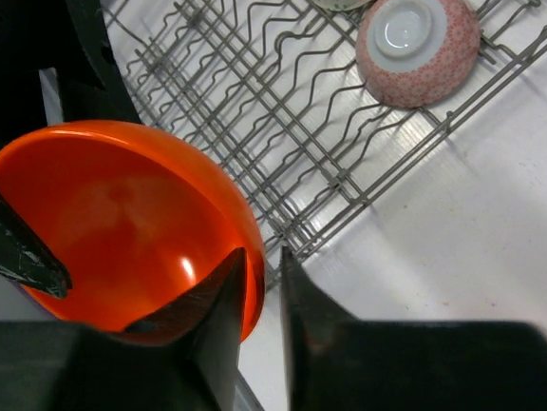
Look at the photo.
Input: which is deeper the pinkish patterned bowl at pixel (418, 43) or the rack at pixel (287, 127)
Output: The rack
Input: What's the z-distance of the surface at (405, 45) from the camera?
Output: 32.4 cm
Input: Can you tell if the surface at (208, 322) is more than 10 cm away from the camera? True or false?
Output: False
